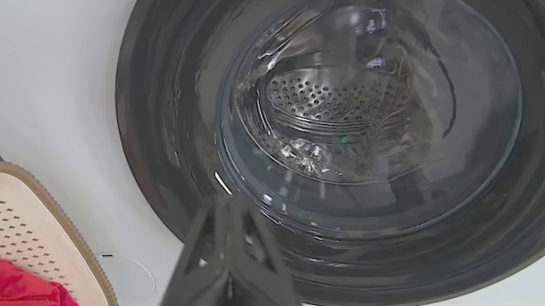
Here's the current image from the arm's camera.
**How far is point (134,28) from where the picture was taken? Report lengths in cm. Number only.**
43.9

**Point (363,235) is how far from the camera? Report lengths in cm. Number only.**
58.1

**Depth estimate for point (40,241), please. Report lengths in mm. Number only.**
491

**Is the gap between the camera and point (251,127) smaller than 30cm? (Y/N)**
N.

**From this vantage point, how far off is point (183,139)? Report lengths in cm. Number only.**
49.0

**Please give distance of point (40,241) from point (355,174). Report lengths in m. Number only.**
0.392

